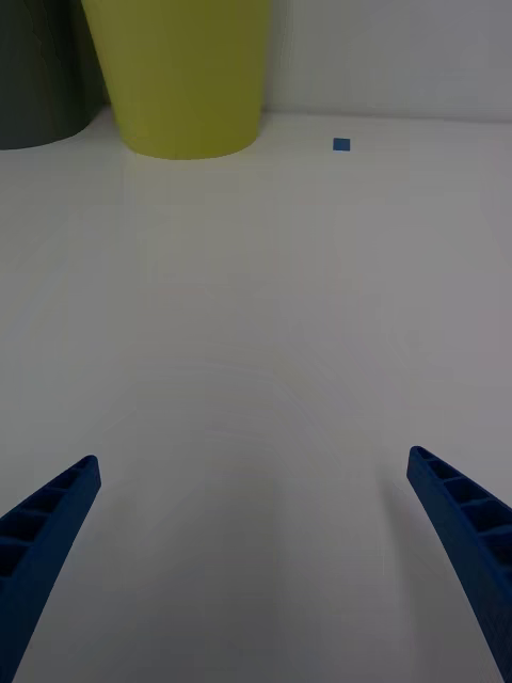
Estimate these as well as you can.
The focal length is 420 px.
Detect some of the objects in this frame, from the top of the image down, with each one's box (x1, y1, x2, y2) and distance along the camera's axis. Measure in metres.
1. yellow bucket: [83, 0, 270, 159], 0.375 m
2. small blue square: [333, 138, 351, 152], 0.466 m

